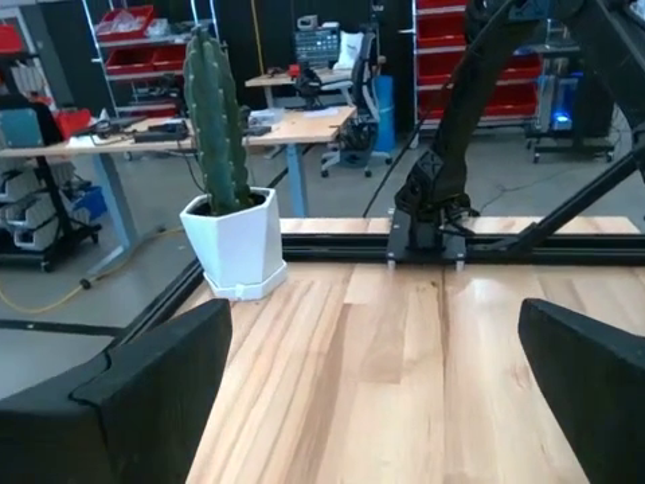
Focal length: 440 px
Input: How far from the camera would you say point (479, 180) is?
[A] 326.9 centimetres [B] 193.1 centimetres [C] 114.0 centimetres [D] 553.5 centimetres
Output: A
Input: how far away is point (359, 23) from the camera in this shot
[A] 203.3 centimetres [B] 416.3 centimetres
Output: B
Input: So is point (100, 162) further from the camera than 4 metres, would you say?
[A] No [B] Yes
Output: A
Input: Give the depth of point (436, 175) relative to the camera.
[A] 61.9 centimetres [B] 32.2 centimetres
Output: A
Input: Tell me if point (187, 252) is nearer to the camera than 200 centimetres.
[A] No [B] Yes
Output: A
